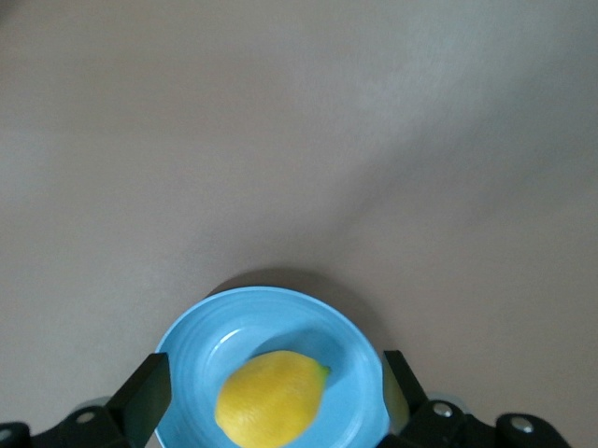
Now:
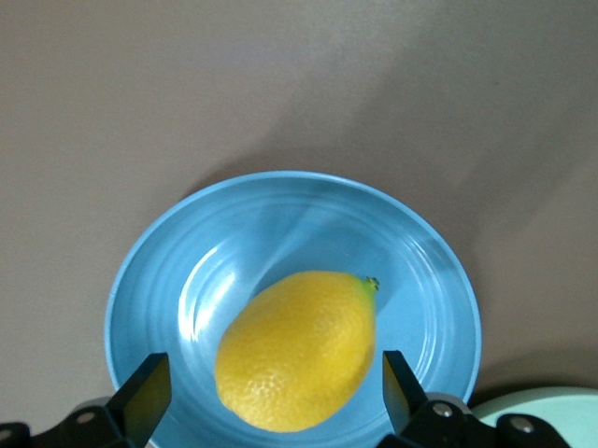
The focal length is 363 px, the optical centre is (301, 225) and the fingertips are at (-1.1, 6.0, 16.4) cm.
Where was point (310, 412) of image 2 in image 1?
[269, 440]
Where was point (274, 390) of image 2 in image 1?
[251, 421]
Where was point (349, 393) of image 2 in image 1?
[295, 435]
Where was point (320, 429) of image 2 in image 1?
out of view
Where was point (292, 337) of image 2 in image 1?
[270, 392]
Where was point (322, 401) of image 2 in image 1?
[278, 436]
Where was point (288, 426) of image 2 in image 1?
[253, 445]
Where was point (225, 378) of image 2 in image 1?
[224, 406]
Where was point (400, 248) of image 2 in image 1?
[351, 350]
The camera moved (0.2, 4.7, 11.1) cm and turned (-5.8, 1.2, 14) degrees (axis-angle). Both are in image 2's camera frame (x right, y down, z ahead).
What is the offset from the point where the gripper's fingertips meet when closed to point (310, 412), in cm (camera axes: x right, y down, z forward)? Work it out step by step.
Match in image 1: (269, 440)
Lens distortion: small, but the shift is too small to rely on once the turn is undone
Estimated depth ≈ 15.6 cm
Right of the camera = (x - centre x) * depth / focal length = (310 - 301) * 15.6 / 363 = 0.4 cm
Down from the camera = (y - centre y) * depth / focal length = (412 - 225) * 15.6 / 363 = 8.0 cm
From the fingertips = (right, down, depth) - fingertips = (0.4, 8.0, 15.6) - (-1.1, 6.0, 16.4) = (1.5, 2.0, -0.8) cm
Between the fingers? no
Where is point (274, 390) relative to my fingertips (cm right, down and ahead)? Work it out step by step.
Match in image 1: (251, 421)
Lens distortion: small
With the camera's turn undone = (251, 421) rotated by (5.8, -1.2, -14) degrees = (288, 383)
Shift in x = 288 - 274 = 14 px
Pixels from centre = 288 - 301 = -13 px
Depth = (focal length * move right - pixels from centre * move ahead) / shift = (363 * 0.2 - (-13) * 11.1) / 14 = (72.6 - (-144.3)) / 14 = 216.9 / 14 = 15.5 cm
Right of the camera = (x - centre x) * depth / focal length = (274 - 301) * 15.5 / 363 = -1.2 cm
Down from the camera = (y - centre y) * depth / focal length = (390 - 225) * 15.5 / 363 = 7.0 cm
From the fingertips = (right, down, depth) - fingertips = (-1.2, 7.0, 15.5) - (-1.1, 6.0, 16.4) = (-0.1, 1.0, -0.9) cm
Between the fingers? maybe
